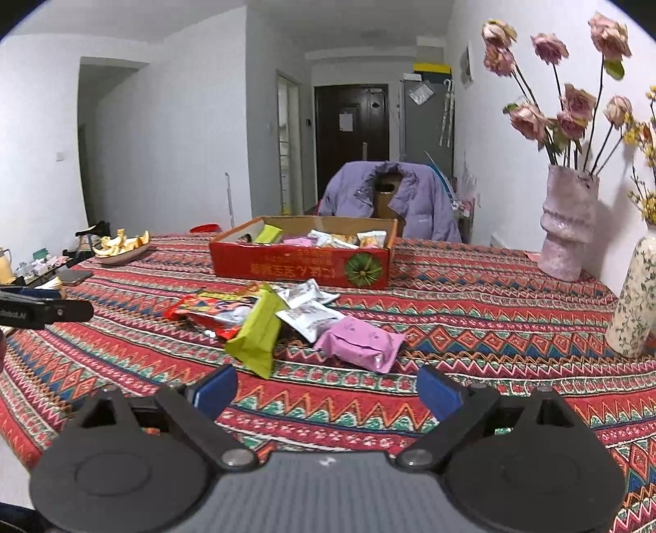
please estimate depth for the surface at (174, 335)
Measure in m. 0.379 m.
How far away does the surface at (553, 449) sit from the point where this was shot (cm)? 4.8 cm.
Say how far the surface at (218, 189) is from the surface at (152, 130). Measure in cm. 121.8 cm.
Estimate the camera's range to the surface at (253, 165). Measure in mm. 2846 mm.
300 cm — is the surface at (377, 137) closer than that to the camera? Nope.
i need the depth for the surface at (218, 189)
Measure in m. 2.906 m.
